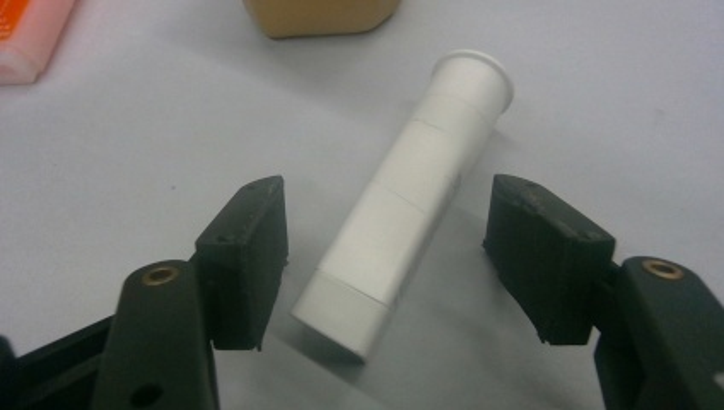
Q: open gripper how much for the white tube at x=342, y=306? Report lengths in cm. No need to be exact.
A: 2 cm
Q: What's the range from the camera to the white tube at x=342, y=306? Report lengths in cm. No need to be exact.
A: 8 cm
